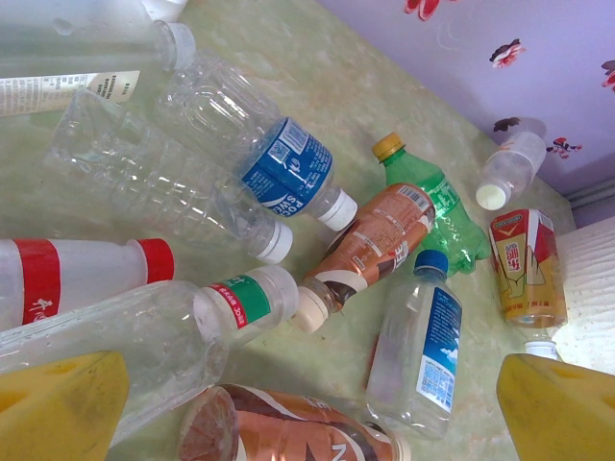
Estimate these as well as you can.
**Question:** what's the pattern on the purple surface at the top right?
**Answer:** It has scattered red and dark flower prints.

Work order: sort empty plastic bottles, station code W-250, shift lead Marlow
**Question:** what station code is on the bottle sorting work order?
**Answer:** The station code is W-250.

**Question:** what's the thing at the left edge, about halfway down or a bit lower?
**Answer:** white bottle with a red cap

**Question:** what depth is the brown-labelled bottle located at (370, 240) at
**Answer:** 11.6 in

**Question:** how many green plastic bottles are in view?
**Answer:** just one

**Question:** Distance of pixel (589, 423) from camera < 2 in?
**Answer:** no

